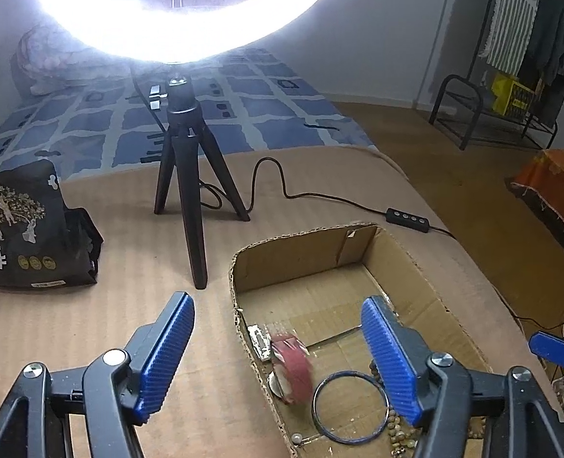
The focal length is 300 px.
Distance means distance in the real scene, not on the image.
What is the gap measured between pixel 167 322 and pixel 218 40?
198mm

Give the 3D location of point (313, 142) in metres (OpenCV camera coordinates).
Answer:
(0.063, -0.170, 0.568)

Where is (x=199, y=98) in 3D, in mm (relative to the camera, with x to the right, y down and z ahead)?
(-208, -328, 686)

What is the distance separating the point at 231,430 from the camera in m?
0.20

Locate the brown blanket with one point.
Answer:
(7, 343)

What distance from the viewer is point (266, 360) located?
246mm

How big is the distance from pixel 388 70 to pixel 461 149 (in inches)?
25.98

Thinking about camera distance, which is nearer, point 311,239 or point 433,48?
point 311,239

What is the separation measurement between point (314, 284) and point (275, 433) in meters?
0.16

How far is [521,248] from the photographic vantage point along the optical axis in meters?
0.93

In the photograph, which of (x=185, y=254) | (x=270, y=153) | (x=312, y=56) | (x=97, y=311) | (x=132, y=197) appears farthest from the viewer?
(x=312, y=56)

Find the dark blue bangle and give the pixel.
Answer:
(350,408)

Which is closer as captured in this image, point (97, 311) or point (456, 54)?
point (97, 311)

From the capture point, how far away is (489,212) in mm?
1064

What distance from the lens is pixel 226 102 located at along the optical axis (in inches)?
26.88

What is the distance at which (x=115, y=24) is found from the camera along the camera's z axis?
0.526ft

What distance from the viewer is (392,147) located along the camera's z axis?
4.346 feet

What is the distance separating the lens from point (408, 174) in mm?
1168

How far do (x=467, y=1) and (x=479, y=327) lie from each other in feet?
7.13
